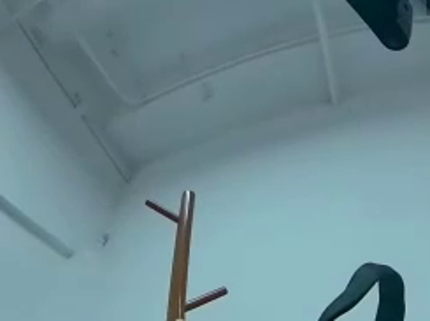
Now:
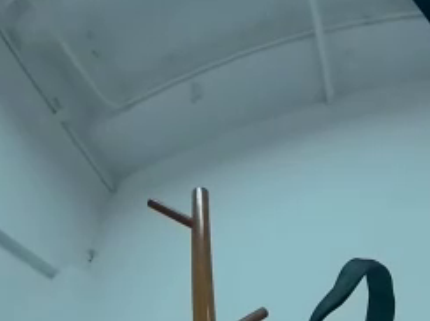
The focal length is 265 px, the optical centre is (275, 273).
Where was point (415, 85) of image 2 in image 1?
[419, 89]
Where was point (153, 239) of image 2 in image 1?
[161, 227]
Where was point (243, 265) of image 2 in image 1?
[237, 256]
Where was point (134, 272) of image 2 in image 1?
[142, 257]
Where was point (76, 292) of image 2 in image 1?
[90, 271]
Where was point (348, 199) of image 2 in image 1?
[337, 200]
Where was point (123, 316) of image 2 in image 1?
[131, 295]
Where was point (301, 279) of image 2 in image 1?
[286, 271]
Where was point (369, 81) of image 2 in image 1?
[374, 85]
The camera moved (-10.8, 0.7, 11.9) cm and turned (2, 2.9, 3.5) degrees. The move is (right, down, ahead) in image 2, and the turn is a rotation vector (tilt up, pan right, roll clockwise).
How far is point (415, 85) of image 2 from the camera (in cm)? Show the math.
Same point in image 1: (419, 89)
Lens distortion: too large to triangulate
Estimated depth: about 145.0 cm
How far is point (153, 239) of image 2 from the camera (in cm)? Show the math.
Same point in image 1: (161, 227)
Lens distortion: too large to triangulate
Estimated depth: about 136.2 cm
